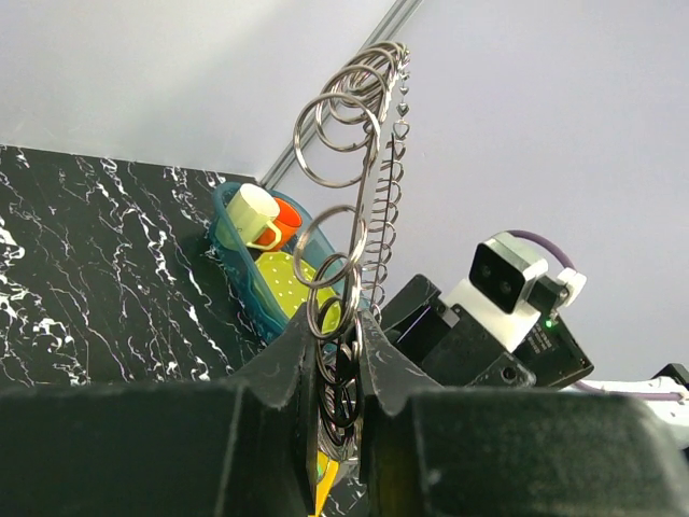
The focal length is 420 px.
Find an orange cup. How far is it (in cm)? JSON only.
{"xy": [287, 220], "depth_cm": 85.6}
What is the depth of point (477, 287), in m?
0.299
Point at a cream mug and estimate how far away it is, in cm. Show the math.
Position in the image: (252, 210)
Edges: (241, 188), (273, 246)
Apparent span = √((273 - 241)² + (246 - 188)²) = 66 px
True span ≈ 11.8 cm
Depth = focal length × true span / apparent span = 420 × 11.8 / 66 = 75.1 cm
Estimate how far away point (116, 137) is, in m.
0.725
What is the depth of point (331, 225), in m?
1.020
